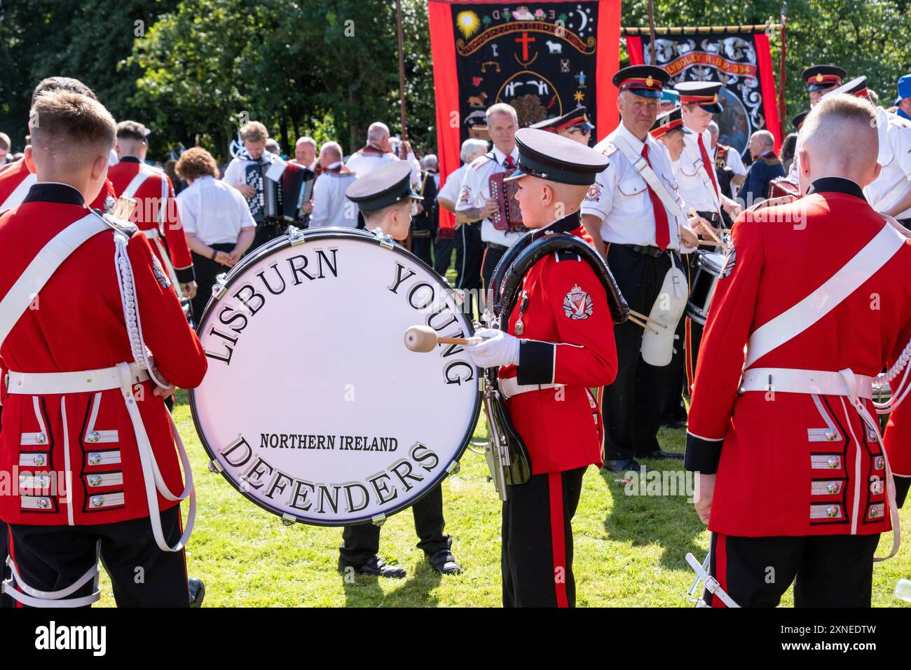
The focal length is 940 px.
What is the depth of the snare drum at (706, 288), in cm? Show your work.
Edges: (715, 251), (692, 321)
Real size ~ 36.9 cm
Size in pixels = sqrt((715 - 692)**2 + (321 - 251)**2) = 74 px
Distance from the camera = focal length * real size / size in pixels = 940 * 36.9 / 74 = 468.7 cm
